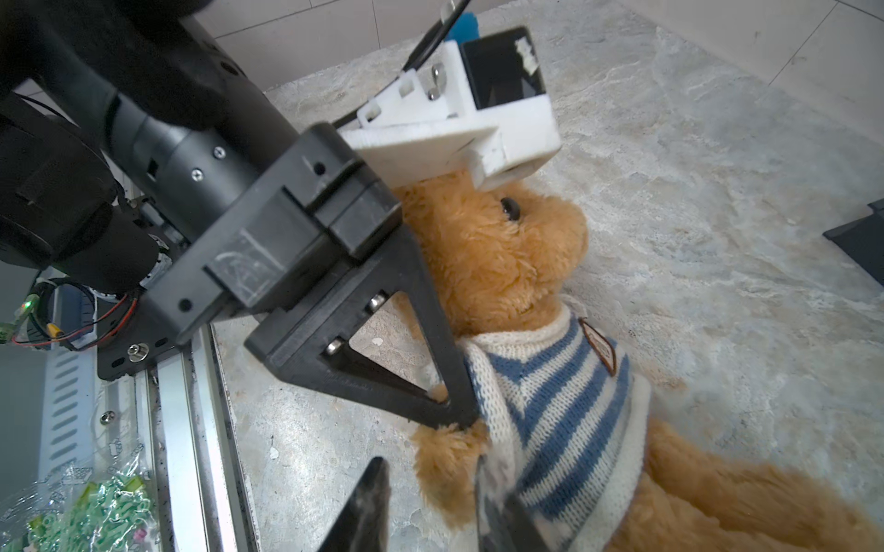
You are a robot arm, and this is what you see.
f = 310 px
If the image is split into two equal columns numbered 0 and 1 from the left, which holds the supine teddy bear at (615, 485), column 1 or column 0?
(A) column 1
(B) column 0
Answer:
A
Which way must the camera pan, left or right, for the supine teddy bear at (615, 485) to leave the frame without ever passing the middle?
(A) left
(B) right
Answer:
A
